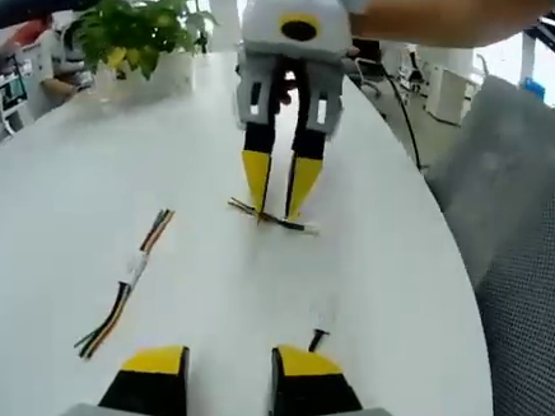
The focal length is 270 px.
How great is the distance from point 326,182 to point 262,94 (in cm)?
13.4

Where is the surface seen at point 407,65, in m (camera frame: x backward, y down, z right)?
(-3.472, -2.237, 2.151)

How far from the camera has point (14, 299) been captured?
14.7cm

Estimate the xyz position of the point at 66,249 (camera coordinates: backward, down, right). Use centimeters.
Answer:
(-20.3, 4.0, -20.6)

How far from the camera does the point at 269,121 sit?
0.646 ft

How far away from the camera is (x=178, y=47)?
0.600 meters

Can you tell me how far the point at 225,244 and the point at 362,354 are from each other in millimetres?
137

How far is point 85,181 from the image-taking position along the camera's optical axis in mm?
304

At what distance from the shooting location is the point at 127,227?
232 mm

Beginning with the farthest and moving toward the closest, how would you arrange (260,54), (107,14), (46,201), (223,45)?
(223,45) > (107,14) > (46,201) > (260,54)

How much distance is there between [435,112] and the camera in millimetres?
2950

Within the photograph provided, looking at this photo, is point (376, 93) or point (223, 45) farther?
point (223, 45)

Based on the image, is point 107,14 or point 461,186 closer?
point 461,186

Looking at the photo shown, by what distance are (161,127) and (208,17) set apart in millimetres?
440

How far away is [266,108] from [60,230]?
251 millimetres

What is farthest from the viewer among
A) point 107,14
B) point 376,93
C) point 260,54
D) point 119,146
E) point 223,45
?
point 223,45

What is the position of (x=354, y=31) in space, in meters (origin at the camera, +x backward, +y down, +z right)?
(-0.248, -0.199, 0.095)

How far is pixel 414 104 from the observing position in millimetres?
3415

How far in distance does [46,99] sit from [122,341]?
1579 millimetres

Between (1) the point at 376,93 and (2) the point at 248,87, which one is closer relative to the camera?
(2) the point at 248,87

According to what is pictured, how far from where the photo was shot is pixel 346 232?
9.25 inches

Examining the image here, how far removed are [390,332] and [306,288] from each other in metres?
0.070

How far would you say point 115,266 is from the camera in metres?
0.193
